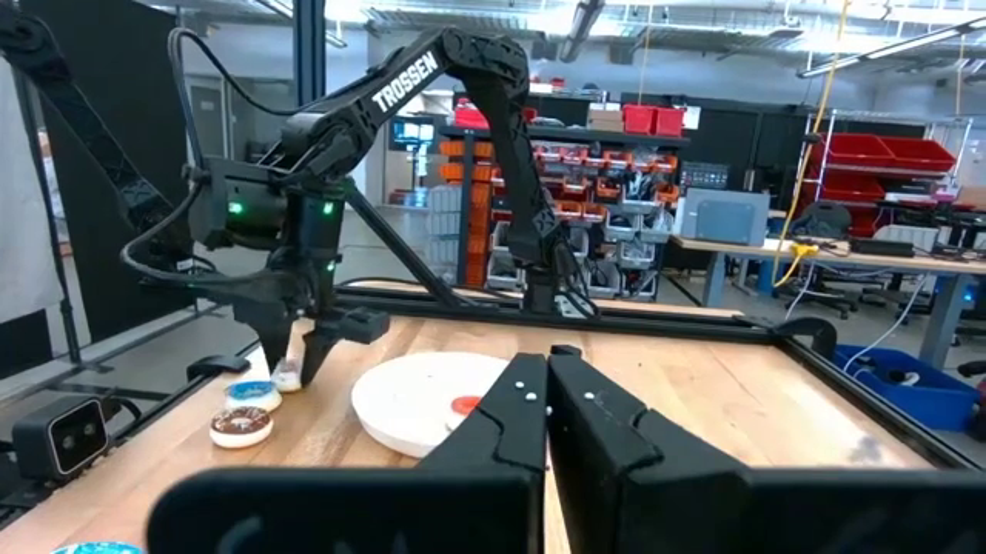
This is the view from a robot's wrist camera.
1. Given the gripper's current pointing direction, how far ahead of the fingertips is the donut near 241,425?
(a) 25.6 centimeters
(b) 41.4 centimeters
(a)
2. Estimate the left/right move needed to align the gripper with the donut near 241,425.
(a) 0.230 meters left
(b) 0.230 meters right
(a)
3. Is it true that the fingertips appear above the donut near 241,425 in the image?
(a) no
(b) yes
(b)
